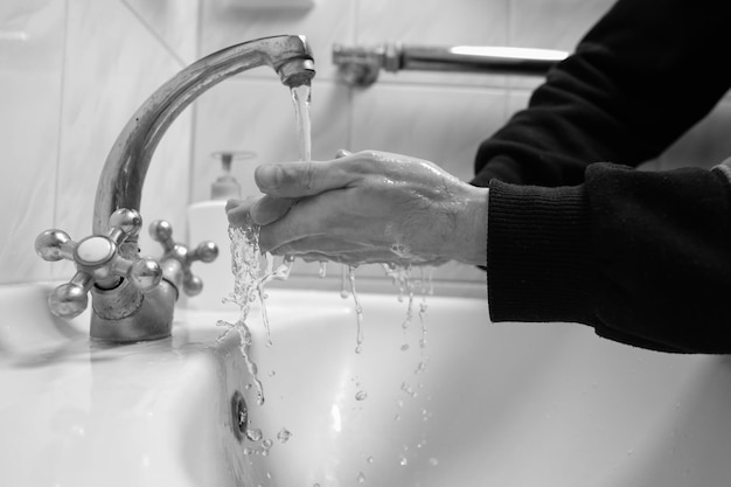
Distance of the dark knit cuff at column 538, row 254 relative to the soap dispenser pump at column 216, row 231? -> 351 millimetres.
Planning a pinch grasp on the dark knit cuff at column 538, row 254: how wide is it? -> 89 millimetres.
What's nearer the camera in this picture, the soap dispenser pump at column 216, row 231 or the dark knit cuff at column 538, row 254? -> The dark knit cuff.
